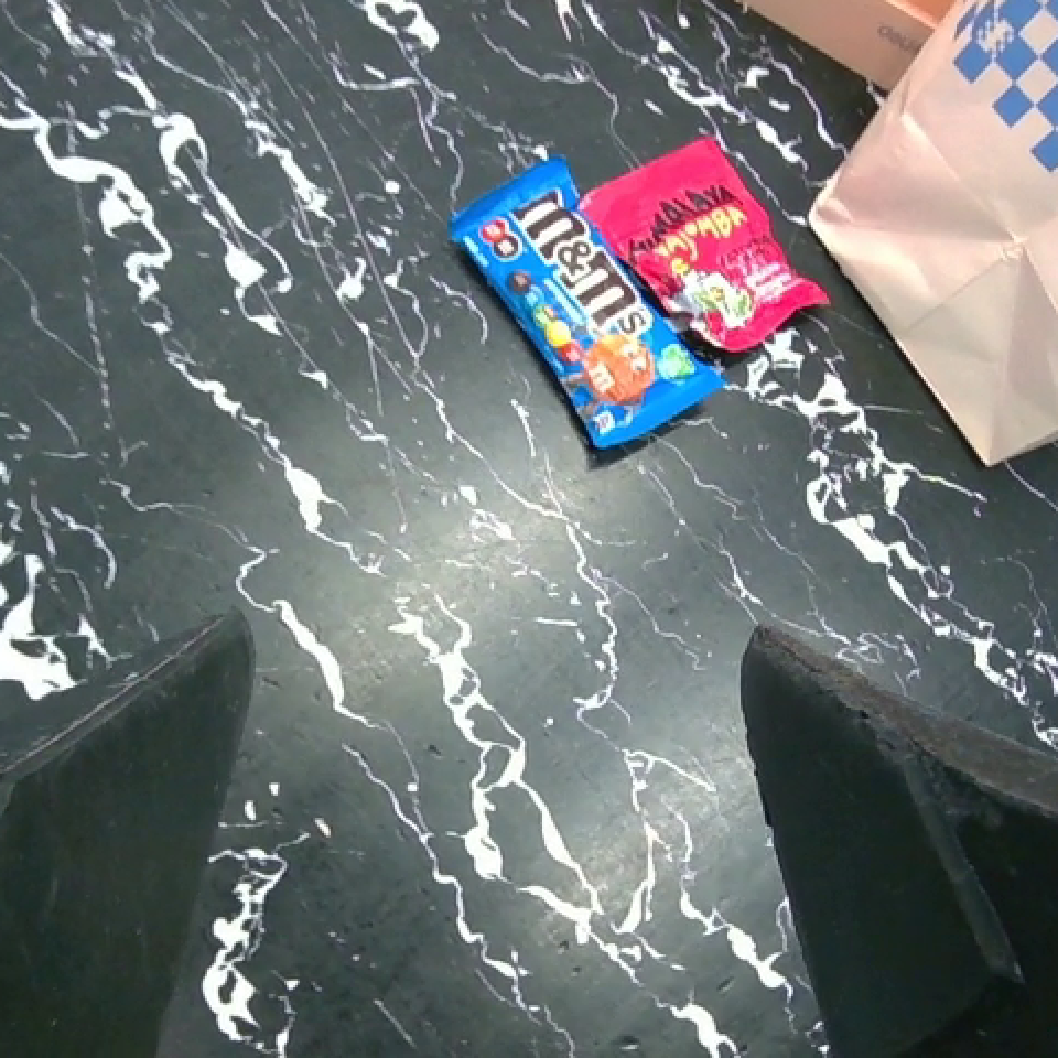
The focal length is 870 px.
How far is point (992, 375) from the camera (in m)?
0.386
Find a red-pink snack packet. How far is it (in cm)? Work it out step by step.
Pixel: (682, 219)
Opposite edges: (642, 165), (766, 339)
Apparent span = sqrt((766 - 642)^2 + (339 - 165)^2) = 214 px
Actual span: about 10.5 cm
Distance from the camera = focal length * actual span / apparent span = 870 * 10.5 / 214 = 42.7 cm
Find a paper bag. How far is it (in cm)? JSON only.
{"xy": [1019, 214], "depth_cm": 34.6}
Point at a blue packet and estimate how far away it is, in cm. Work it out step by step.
Pixel: (622, 364)
Opposite edges: (503, 186), (666, 423)
Apparent span = sqrt((666 - 503)^2 + (423 - 186)^2) = 288 px
Actual span: about 13.3 cm
Distance from the camera = focal length * actual span / apparent span = 870 * 13.3 / 288 = 40.2 cm
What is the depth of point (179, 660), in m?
0.119
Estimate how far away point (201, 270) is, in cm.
38.1
